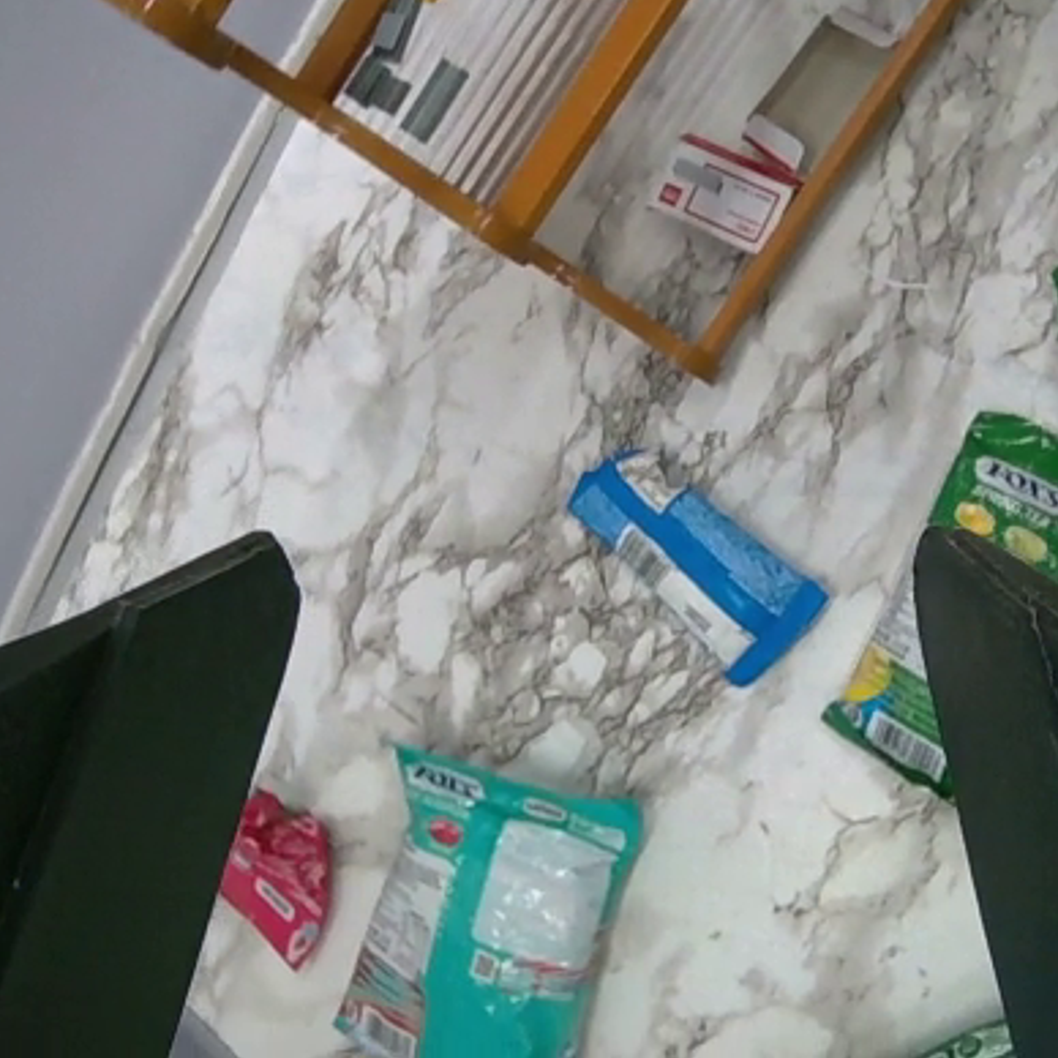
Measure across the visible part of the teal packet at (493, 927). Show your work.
True size ≈ 11.1 cm
Endpoints: (380, 901), (598, 952)
Size in the image = √((598 − 380)² + (952 − 901)²) = 224 px
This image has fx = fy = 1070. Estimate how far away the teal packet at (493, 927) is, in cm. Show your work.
Distance = focal length × true size ÷ size in the image = 1070 × 11.1 ÷ 224 = 53.0 cm
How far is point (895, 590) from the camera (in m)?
0.474
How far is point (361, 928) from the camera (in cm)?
56.4
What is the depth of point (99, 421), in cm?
69.8
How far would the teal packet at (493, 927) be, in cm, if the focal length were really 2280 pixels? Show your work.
Distance = focal length × true size ÷ size in the image = 2280 × 11.1 ÷ 224 = 113.0 cm
